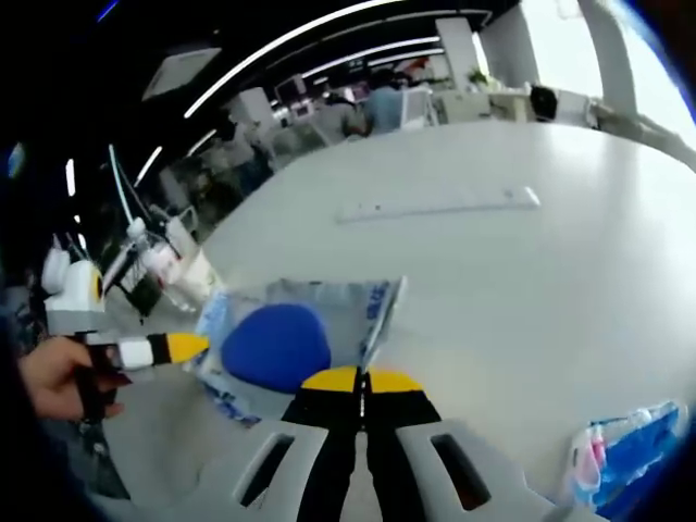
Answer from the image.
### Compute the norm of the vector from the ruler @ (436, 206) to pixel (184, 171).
5.111 m

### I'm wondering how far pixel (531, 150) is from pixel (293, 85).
3.272 m

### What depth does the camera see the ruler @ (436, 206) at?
0.299 m

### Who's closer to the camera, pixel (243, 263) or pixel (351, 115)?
pixel (243, 263)

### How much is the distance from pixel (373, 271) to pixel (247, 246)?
0.280 m

